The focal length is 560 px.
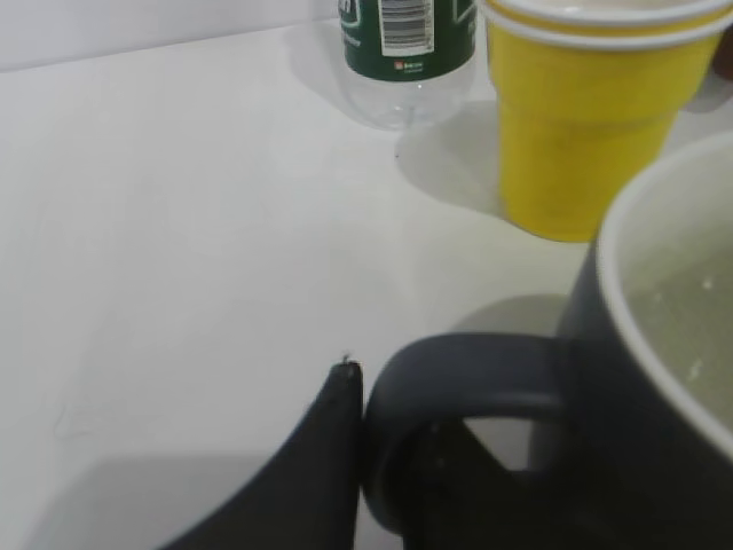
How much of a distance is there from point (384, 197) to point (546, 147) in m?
0.07

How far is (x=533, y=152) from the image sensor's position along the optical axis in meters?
0.17

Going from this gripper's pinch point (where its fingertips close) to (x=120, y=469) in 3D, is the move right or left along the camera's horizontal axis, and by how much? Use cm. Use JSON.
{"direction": "left", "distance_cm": 6.7}

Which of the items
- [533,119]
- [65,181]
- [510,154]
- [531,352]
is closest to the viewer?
[531,352]

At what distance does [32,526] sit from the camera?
0.458 ft

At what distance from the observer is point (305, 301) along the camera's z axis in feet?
0.60

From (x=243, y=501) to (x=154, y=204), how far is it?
0.582 ft

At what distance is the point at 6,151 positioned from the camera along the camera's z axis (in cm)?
26.4

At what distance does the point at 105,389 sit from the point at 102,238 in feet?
0.23

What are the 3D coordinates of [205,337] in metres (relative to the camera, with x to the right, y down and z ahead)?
(-0.050, 0.025, 0.176)

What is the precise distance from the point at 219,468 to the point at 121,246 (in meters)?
0.10

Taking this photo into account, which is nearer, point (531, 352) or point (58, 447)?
point (531, 352)

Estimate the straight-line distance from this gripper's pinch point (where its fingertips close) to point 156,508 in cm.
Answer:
6.4

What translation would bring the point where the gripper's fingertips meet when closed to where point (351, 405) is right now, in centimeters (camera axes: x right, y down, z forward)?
(-0.5, -1.0, -2.3)

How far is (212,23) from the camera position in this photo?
33.1cm

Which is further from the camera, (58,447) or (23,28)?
(23,28)

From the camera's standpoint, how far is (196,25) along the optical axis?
33.1cm

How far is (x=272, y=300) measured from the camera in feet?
0.60

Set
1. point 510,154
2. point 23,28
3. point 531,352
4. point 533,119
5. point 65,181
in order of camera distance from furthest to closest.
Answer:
1. point 23,28
2. point 65,181
3. point 510,154
4. point 533,119
5. point 531,352

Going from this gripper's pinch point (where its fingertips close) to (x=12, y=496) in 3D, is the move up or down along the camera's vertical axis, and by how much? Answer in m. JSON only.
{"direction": "down", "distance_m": 0.026}

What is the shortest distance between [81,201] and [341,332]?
132 millimetres

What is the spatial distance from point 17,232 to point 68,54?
0.16 metres

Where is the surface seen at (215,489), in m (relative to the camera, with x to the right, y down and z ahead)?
(-0.038, 0.058, 0.142)

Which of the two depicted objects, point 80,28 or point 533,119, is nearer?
point 533,119

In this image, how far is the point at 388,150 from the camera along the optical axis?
237 millimetres

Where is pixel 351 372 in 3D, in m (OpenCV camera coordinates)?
(-0.003, 0.023, 0.112)

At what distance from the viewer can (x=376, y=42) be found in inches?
8.67
